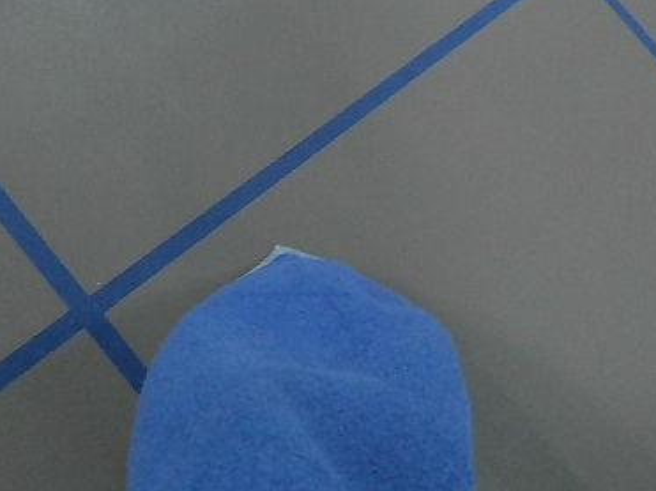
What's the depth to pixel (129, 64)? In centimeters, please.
41.9
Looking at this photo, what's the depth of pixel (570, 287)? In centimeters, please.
47.0
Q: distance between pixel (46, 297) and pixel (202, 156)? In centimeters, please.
10.3
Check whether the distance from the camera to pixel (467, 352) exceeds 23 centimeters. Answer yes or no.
Yes.
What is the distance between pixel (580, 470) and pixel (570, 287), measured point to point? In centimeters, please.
10.0
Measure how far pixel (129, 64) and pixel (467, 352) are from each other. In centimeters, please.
23.0
